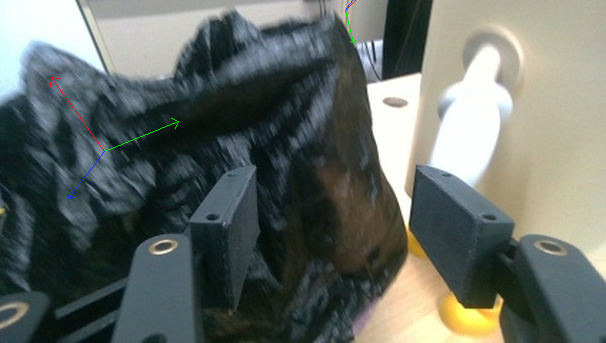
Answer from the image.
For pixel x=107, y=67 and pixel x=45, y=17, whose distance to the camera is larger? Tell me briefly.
Pixel x=107, y=67, by depth.
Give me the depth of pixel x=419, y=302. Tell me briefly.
28 centimeters, roughly.
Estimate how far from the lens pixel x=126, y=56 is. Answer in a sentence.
It's about 130 centimeters away.
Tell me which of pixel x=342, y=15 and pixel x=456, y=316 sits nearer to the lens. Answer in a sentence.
The closer one is pixel x=456, y=316.
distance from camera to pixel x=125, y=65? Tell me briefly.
Roughly 131 centimeters from the viewpoint.
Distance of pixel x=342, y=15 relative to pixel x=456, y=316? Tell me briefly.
Around 163 centimeters.
